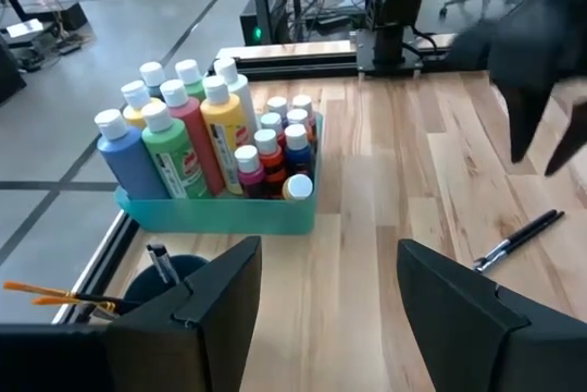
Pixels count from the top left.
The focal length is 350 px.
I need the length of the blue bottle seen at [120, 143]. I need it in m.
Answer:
Approximately 0.109 m
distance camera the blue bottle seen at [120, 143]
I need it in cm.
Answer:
Approximately 38.3 cm
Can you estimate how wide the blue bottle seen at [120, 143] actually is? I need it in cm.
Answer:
Approximately 4.4 cm
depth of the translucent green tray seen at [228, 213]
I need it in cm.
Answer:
Approximately 42.5 cm
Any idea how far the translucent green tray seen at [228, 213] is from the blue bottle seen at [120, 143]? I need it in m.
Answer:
Approximately 0.142 m
